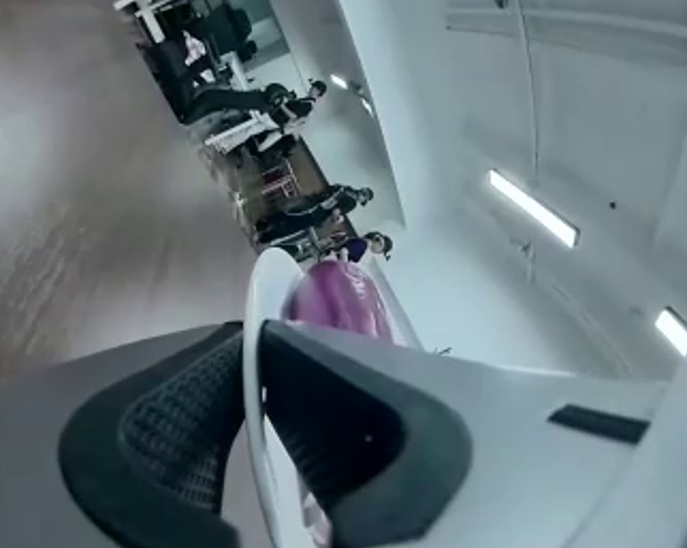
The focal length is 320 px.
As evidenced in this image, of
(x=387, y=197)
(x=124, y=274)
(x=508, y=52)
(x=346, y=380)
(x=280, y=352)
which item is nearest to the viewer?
(x=346, y=380)

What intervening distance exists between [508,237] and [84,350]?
500.3 cm

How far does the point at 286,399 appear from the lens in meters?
0.106

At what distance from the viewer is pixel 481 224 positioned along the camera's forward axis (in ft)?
16.399

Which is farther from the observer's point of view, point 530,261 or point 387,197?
point 387,197

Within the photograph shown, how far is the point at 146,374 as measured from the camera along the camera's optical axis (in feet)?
0.247

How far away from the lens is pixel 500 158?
3885mm

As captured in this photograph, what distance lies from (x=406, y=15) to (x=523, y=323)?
12.955 feet

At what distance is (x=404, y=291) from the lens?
186.13 inches

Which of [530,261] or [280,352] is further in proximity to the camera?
[530,261]

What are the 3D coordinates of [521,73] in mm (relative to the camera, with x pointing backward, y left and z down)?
(-2787, -1909, -1813)

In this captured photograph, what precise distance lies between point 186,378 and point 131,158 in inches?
14.13

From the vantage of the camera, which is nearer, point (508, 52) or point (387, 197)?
point (508, 52)

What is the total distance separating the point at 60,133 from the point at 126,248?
0.130 m

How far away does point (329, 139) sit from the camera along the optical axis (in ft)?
17.369

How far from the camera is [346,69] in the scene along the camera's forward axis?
463.7 cm

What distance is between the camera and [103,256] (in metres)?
0.234

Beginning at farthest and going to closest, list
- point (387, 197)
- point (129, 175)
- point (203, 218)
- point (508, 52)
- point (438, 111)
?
point (387, 197) > point (438, 111) > point (508, 52) > point (203, 218) > point (129, 175)

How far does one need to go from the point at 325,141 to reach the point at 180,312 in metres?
5.443

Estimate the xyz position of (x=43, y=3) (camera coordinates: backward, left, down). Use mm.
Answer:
(-163, 315, -275)

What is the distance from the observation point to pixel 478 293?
450.5cm

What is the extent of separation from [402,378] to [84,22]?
51.1cm

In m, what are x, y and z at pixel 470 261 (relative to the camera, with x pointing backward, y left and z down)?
(-4.767, -1.796, -0.124)
